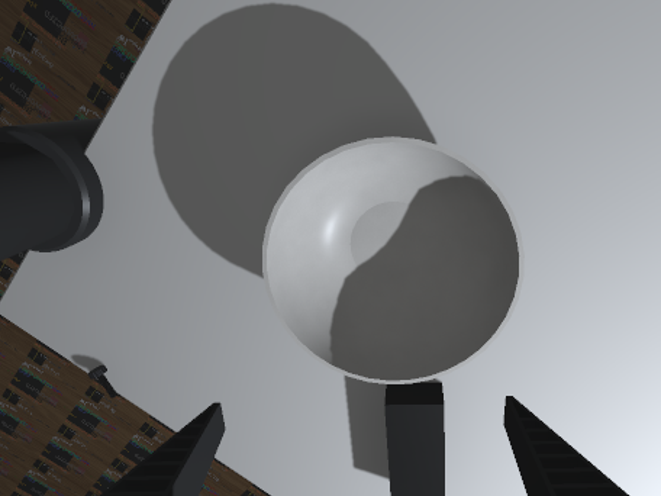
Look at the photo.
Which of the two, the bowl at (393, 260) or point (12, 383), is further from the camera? point (12, 383)
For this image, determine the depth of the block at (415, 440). 367 millimeters
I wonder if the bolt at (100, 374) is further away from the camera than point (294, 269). yes
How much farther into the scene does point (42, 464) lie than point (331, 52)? 1430 millimeters
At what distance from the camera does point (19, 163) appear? 329 millimeters
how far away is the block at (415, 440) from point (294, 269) 168 millimeters
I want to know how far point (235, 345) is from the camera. 402 millimeters
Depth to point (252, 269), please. 378 millimeters
